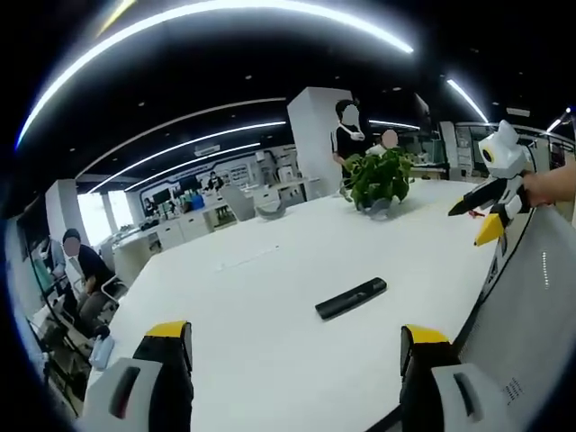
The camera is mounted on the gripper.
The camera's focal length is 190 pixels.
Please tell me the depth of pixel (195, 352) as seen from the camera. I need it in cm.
The camera is 27.1 cm from pixel (195, 352).
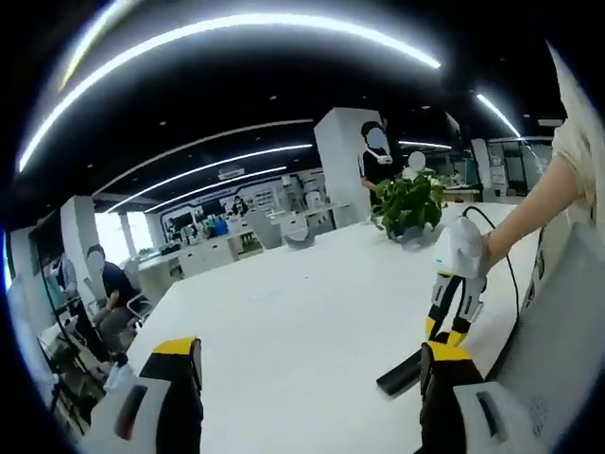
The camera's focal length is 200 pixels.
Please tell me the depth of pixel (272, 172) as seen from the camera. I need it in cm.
The camera is 511.0 cm from pixel (272, 172).
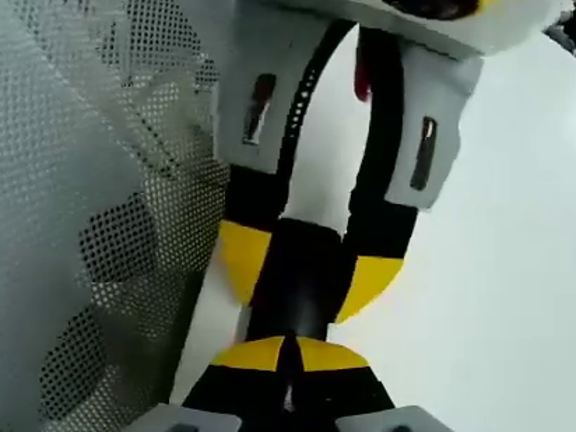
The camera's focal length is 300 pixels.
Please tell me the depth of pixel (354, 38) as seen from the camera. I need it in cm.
The camera is 25.8 cm from pixel (354, 38).
